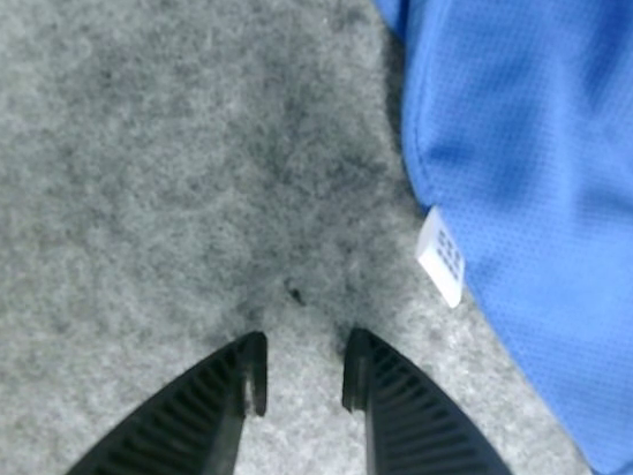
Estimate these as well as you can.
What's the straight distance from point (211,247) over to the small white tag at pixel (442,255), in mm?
52 mm

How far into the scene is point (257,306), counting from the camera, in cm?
12.1 cm

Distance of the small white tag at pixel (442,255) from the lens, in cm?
11.3 cm

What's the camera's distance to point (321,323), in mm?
122 mm

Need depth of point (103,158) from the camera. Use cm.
11.9 cm

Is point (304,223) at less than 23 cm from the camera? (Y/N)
Y

